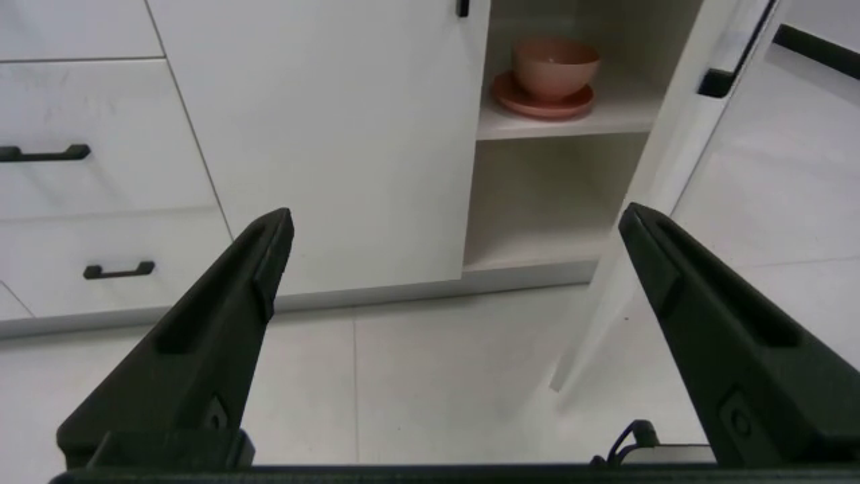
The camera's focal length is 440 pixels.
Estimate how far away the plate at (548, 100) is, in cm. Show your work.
True size ≈ 16.9 cm
Endpoints: (490, 90), (592, 108)
Size in pixels = √((592 - 490)² + (108 - 90)²) = 104 px
Distance = focal length × true size / size in pixels = 440 × 16.9 / 104 = 71.5 cm
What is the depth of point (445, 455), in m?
0.71
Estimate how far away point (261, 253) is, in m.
0.11
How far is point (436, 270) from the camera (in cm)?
82.7
